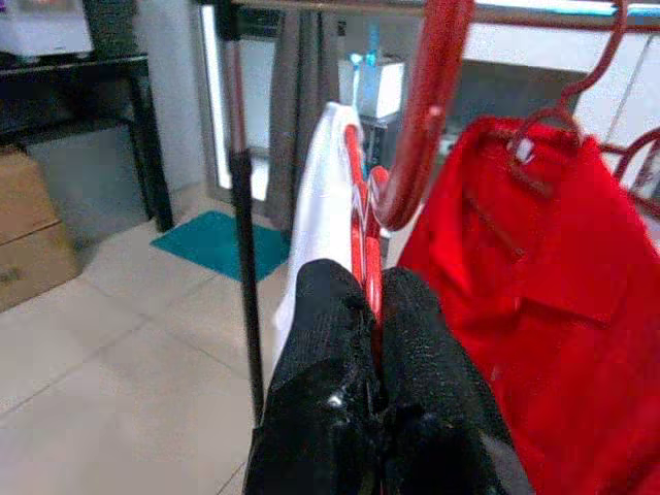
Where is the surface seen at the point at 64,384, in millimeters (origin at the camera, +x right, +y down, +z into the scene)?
(-658, 351, 1023)

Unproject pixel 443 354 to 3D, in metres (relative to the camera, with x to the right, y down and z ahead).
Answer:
(0.018, 0.018, 0.066)

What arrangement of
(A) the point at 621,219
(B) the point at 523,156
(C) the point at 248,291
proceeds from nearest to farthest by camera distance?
(A) the point at 621,219, (B) the point at 523,156, (C) the point at 248,291

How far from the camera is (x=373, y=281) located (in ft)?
0.292

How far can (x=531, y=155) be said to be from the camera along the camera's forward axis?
0.338 meters

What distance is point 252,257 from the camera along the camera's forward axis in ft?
1.871

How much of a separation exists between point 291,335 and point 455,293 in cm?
36.1

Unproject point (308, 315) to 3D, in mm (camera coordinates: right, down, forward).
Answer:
(-4, 13, 73)

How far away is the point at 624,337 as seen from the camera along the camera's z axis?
0.260 metres

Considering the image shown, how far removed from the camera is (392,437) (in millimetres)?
61

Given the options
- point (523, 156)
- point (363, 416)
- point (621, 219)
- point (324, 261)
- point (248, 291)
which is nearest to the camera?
point (363, 416)

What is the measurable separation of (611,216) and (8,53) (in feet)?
4.724

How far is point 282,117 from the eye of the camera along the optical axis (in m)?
1.274

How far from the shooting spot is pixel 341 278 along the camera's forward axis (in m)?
0.083

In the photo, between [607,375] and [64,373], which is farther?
[64,373]

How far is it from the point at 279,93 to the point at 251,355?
2.831 feet

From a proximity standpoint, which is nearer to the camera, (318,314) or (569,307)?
(318,314)

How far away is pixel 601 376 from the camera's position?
0.275 m

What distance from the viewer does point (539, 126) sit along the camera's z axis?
33.6cm

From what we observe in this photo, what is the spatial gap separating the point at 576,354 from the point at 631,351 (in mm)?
42

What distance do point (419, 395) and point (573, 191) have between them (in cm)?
27.4

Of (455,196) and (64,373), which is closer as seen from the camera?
(455,196)

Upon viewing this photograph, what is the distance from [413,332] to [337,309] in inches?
0.53
